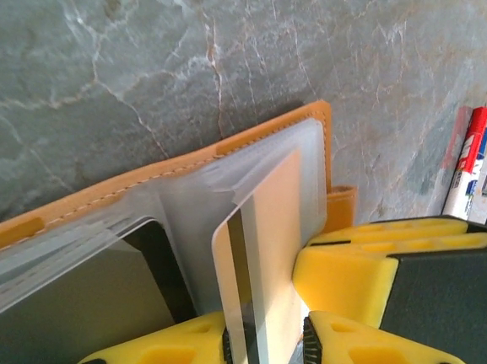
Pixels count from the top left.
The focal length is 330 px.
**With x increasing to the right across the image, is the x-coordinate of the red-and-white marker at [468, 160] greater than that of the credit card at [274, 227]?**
yes

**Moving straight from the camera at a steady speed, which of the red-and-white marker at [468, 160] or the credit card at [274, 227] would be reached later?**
the red-and-white marker

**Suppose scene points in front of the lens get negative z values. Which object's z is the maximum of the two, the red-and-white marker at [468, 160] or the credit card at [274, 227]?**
the credit card

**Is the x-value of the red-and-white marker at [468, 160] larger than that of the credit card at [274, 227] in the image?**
yes

